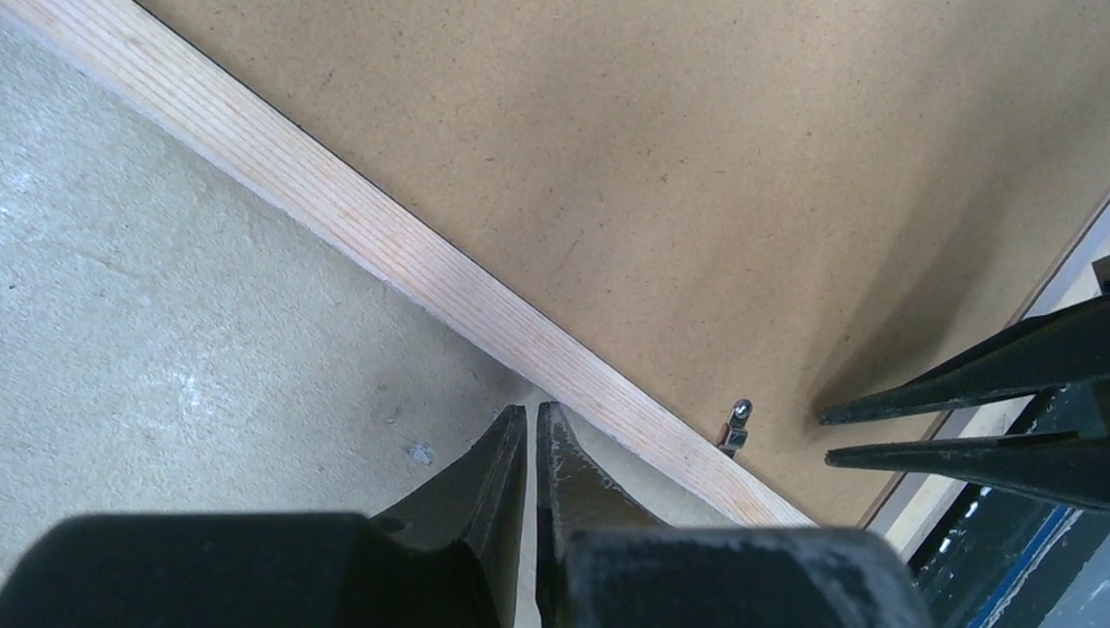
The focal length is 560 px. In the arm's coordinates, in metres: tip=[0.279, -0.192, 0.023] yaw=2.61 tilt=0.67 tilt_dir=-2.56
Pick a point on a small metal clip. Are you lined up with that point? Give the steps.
Small metal clip: pixel (737, 427)
Spot straight below the gripper: (529, 409)
Gap right in the image ~ 0.071 m
Gap up in the image ~ -0.016 m
Image right, in the arm's axes = (cos(yaw), sin(yaw)) = (cos(2.61), sin(2.61)) = (-0.862, 0.507)
Image up, in the arm's axes = (-sin(yaw), cos(yaw)) = (-0.507, -0.862)
Move = gap right * image right + gap up * image up = 0.071 * (-0.862, 0.507) + (-0.016) * (-0.507, -0.862) = (-0.053, 0.050) m
Goal = tip + move = (0.279, -0.192) + (-0.053, 0.050) = (0.226, -0.142) m
Distance to move = sqrt((-0.053)**2 + 0.050**2) = 0.073 m
Lined up (within 0.02 m)? 0.073 >= 0.02, so no
